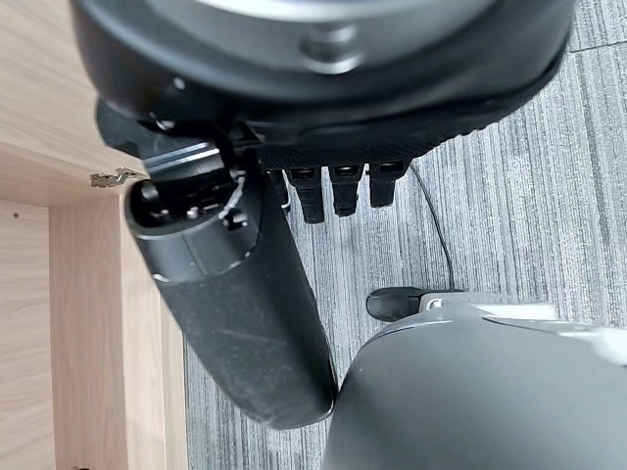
real distance the point at <49, 234> to the point at <48, 47>	57.1 centimeters
the point at <49, 234> z distance from camera	70.7 centimeters
the point at <396, 97> to the point at <538, 406> straight line	8.8 centimeters
